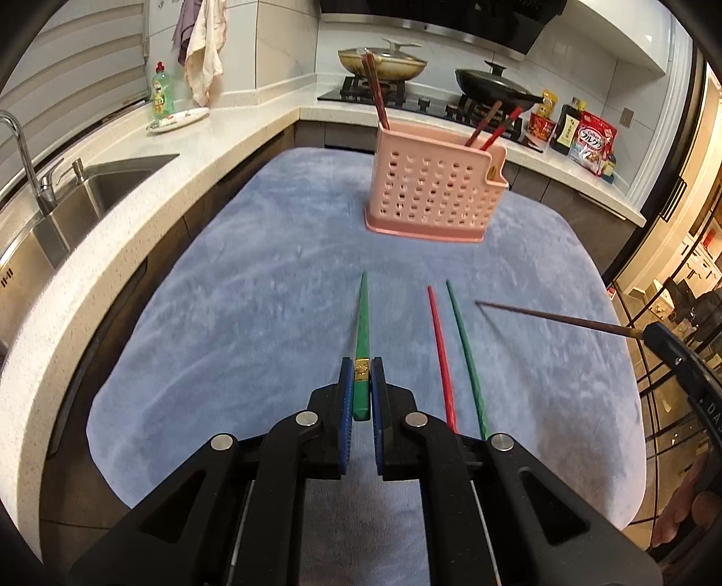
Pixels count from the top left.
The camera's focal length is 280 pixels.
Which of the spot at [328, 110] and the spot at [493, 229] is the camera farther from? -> The spot at [328, 110]
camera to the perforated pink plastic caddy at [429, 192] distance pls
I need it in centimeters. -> 33.2cm
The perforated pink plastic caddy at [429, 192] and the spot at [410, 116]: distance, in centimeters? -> 51.7cm
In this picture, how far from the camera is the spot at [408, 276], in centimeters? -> 33.4cm
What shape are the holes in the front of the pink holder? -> The holes look rounded.
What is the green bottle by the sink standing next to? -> The green bottle is next to a small dish on the counter.
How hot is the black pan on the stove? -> I can't tell how hot the black pan is from a photo.
